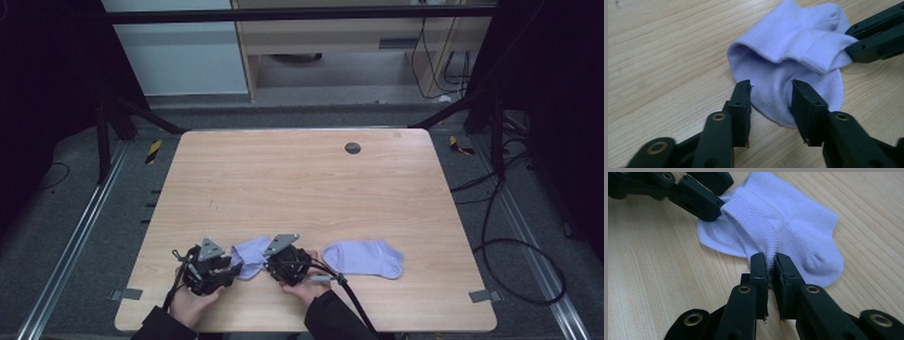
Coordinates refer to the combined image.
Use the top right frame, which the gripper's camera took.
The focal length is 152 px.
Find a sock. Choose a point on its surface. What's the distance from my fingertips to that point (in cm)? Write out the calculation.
Where the fingertips would meet: at (769, 94), depth ≈ 11.4 cm
Sock: at (790, 70), depth ≈ 10.2 cm
Forward = object depth - fingertip depth = 10.2 - 11.4 = -1.2 cm
Right of the fingertips ≈ 1.3 cm
Down from the fingertips ≈ -1.7 cm
Straight-line distance = √(forward² + right² + down²) = √((-1.2)² + 1.3² + (-1.7)²) = 2.5 cm
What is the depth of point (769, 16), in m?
0.120
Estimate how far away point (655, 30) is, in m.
0.137
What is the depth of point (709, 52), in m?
0.130
